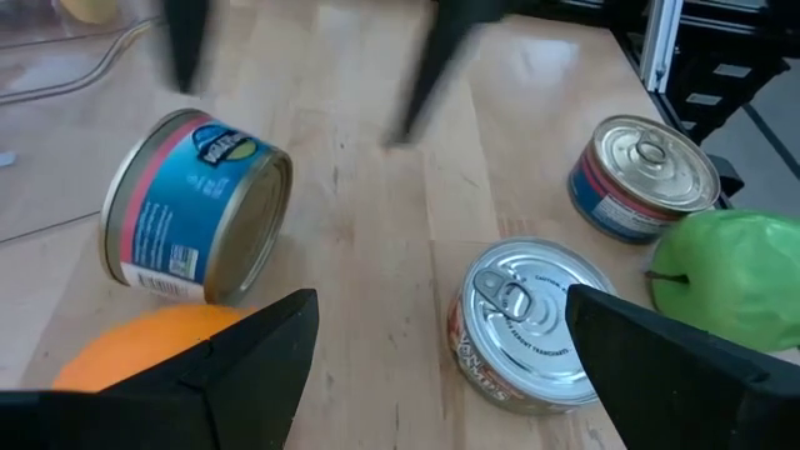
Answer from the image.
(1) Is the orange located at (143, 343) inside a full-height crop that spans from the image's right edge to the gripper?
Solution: no
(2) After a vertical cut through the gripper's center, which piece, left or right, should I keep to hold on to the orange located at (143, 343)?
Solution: left
